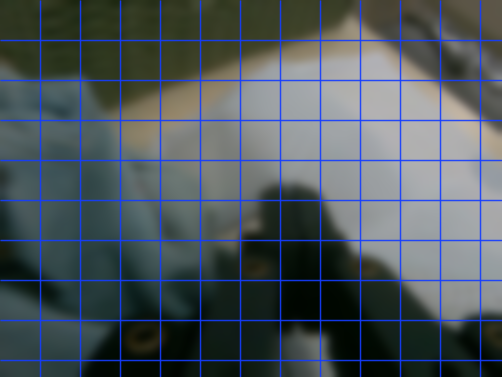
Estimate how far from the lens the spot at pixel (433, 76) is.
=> 1.708m
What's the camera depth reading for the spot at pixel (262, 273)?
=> 0.069m
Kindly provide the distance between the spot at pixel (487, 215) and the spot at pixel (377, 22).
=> 1.684m
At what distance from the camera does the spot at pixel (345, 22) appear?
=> 0.458m
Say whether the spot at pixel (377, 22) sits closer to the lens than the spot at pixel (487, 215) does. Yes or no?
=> no
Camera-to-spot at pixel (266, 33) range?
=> 0.354m
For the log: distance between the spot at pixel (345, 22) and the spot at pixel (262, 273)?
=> 0.475m
